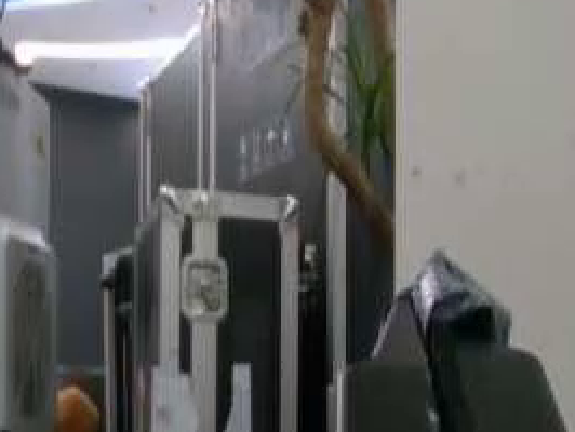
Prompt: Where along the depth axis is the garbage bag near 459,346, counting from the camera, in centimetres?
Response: 11.8 centimetres

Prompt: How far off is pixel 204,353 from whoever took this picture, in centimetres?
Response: 116.8 centimetres

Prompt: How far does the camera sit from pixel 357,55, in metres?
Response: 1.391 metres

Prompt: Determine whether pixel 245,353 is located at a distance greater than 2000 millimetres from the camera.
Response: no

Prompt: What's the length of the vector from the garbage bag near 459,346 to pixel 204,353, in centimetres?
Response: 107.3 centimetres

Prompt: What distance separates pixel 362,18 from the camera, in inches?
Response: 56.9 inches

